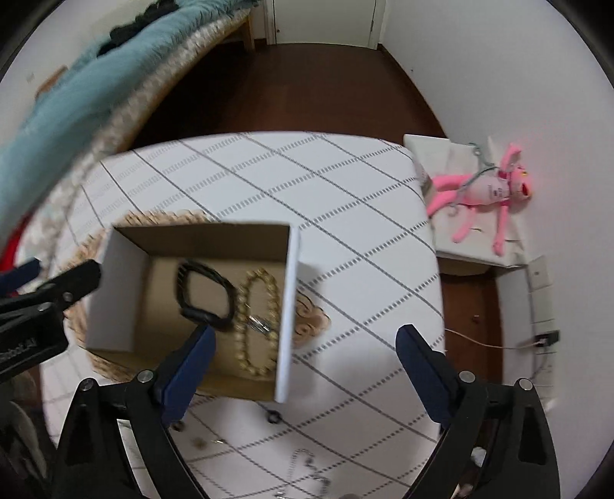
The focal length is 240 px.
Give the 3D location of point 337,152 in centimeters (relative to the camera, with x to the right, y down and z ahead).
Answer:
(3.9, -13.5, 27.3)

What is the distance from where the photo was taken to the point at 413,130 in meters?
0.93

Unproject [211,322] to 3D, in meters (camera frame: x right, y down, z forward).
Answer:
(-0.074, 0.048, 0.172)

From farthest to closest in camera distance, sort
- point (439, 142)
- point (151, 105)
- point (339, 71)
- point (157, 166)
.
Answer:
1. point (339, 71)
2. point (439, 142)
3. point (151, 105)
4. point (157, 166)

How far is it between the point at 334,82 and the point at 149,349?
1.43 m

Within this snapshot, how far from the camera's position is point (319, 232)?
23.4cm

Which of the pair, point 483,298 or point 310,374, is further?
point 483,298

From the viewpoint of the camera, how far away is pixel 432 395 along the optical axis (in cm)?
6.7

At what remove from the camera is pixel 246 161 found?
0.877 ft

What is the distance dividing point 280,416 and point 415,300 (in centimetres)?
16.6

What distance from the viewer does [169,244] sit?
19.3cm

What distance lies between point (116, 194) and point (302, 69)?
1407mm

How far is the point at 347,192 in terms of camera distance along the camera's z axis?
0.826 feet

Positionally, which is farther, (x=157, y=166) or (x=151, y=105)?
(x=151, y=105)

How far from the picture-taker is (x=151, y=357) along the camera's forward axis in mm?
185

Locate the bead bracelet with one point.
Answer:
(257, 323)

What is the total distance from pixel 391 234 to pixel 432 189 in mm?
206

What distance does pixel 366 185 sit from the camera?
25.5 cm
